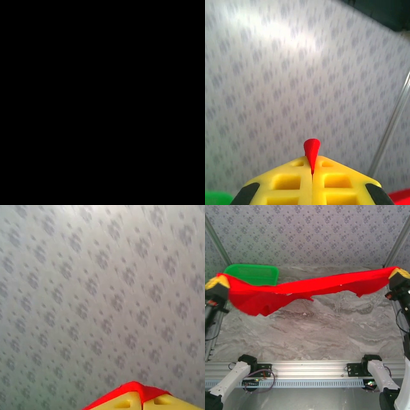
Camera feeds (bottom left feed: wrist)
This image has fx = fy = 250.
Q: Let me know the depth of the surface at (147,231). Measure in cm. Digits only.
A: 62.3
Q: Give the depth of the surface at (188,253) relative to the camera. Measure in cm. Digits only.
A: 61.0
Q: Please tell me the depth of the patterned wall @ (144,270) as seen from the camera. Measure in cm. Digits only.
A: 66.3
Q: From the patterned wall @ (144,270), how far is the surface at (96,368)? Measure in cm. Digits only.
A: 37.0
